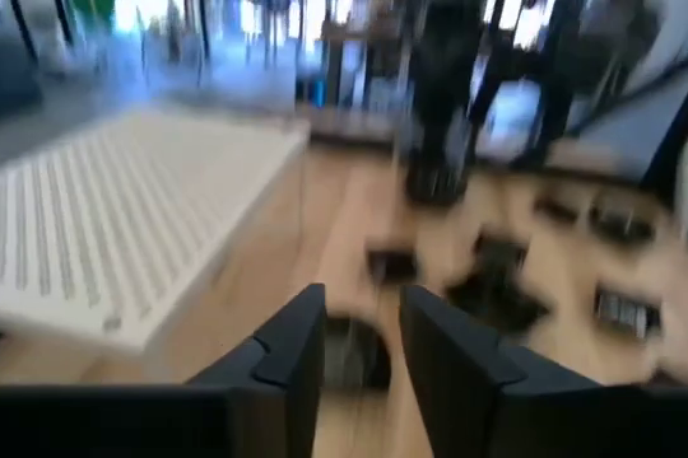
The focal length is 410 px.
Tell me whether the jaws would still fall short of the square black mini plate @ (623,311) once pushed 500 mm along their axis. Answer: No
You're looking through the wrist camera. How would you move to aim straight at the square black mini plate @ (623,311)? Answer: Slide 301 mm to the right and 169 mm down.
